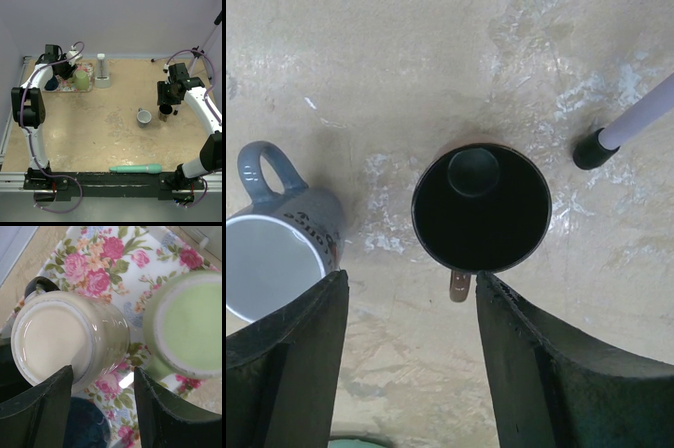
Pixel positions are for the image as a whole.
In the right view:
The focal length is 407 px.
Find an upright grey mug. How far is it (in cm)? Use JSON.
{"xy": [268, 252], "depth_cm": 21.5}
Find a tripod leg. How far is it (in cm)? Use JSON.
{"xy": [665, 84], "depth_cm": 19.0}
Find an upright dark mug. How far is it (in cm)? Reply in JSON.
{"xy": [480, 207], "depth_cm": 27.2}
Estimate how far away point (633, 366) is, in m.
0.063
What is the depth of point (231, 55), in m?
0.259
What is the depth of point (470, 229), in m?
0.244
